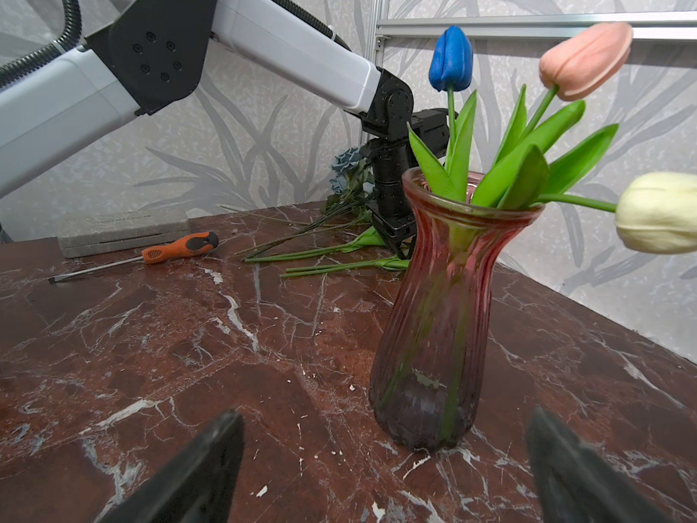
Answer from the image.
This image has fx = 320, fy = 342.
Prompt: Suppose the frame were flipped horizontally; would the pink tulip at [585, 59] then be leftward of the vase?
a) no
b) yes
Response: b)

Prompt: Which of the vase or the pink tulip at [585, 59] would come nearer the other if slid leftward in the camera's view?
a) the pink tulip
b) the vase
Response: a)

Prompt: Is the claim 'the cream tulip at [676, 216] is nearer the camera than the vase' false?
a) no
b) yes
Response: a)

